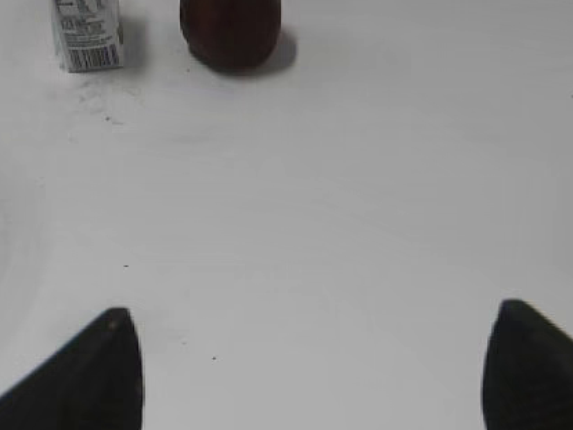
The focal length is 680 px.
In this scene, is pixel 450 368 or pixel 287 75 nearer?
pixel 450 368

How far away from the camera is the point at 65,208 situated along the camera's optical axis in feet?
1.305

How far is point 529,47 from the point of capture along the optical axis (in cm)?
49.9

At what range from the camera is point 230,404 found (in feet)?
1.070

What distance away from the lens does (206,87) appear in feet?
1.521

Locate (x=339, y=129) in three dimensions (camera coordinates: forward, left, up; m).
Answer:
(0.443, -0.035, 0.056)

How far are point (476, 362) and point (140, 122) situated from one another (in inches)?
9.99

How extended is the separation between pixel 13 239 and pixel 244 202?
12.7 centimetres

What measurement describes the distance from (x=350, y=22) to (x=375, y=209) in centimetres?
18.4

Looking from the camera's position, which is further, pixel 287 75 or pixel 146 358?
pixel 287 75

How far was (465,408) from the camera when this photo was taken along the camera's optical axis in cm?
32.5

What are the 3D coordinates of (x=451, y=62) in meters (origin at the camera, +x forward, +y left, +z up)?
(0.487, -0.120, 0.110)

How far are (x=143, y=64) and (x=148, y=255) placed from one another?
0.163 meters

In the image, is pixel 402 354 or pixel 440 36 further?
pixel 440 36

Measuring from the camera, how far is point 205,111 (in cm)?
44.9

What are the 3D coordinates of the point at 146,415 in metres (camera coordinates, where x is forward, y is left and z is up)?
(0.319, 0.065, -0.093)

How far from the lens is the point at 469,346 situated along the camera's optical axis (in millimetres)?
346

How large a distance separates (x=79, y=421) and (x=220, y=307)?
265 mm

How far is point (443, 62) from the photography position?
1.598 ft

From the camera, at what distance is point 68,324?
0.347 m

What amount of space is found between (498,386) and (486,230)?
0.291 metres
